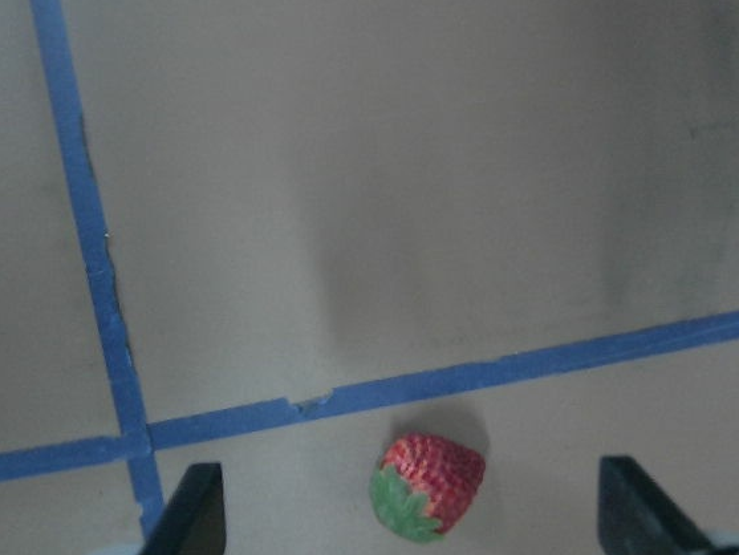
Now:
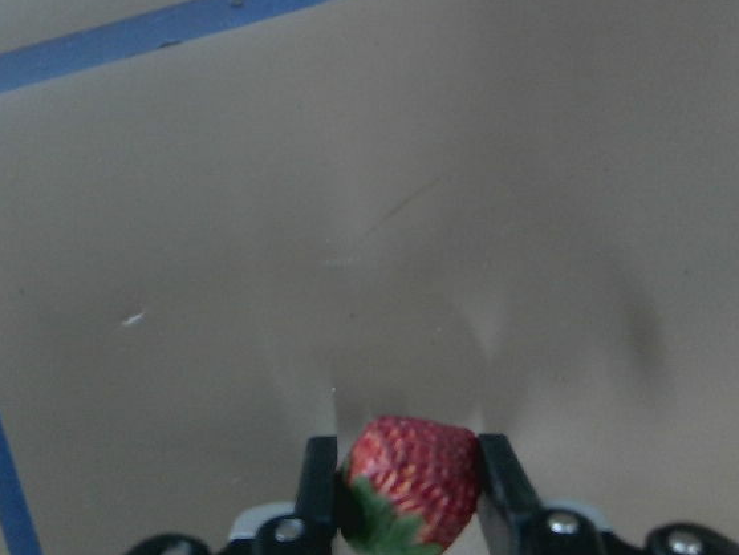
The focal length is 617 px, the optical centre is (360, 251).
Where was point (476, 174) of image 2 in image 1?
out of view
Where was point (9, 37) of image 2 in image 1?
out of view
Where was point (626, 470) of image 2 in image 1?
out of view
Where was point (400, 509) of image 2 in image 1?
moved
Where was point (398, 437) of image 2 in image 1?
moved
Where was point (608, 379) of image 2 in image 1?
out of view
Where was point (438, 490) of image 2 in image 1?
moved
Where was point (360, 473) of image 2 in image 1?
moved
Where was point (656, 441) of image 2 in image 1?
out of view
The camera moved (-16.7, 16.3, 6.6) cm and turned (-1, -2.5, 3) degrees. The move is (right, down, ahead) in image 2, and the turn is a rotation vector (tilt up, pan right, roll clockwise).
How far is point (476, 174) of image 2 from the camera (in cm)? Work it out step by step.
In image 1: out of view, so can't triangulate
Depth by eye ≈ 16.3 cm
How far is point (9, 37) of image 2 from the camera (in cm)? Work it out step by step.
In image 1: out of view, so can't triangulate
Depth by eye ≈ 16.5 cm
